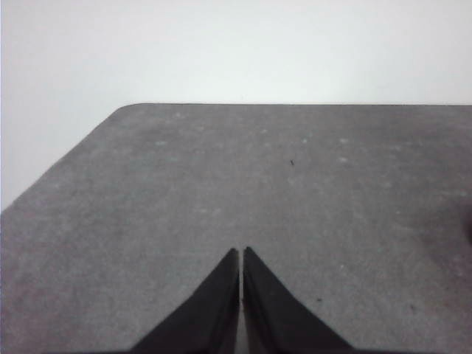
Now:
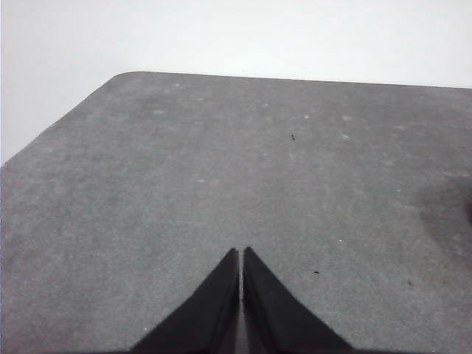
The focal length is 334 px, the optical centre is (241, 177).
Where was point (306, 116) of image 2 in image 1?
[304, 141]
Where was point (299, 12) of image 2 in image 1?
[292, 42]
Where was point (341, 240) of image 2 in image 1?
[342, 265]
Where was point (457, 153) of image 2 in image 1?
[454, 172]
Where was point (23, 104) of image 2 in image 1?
[29, 139]
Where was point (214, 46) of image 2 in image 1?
[213, 76]
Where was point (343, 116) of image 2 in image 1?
[340, 139]
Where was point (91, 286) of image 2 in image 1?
[99, 323]
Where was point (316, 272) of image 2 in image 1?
[319, 300]
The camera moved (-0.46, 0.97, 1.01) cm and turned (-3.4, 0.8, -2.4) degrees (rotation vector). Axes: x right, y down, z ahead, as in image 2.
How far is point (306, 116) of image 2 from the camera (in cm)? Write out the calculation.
Same point in image 1: (304, 141)
Lens distortion: small
With the camera's turn undone = (304, 141) rotated by (3.4, -0.8, 2.4) degrees = (302, 124)
Parallax in y = 124 − 116 = 8 px, too small to triangulate
Depth by eye ≈ 53.4 cm
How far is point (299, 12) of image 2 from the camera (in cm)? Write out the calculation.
Same point in image 1: (292, 42)
Lens distortion: small
With the camera's turn undone = (292, 42) rotated by (3.4, -0.8, 2.4) degrees = (295, 21)
Parallax in y = 21 − 12 = 9 px, too small to triangulate
Depth by eye ≈ 62.5 cm
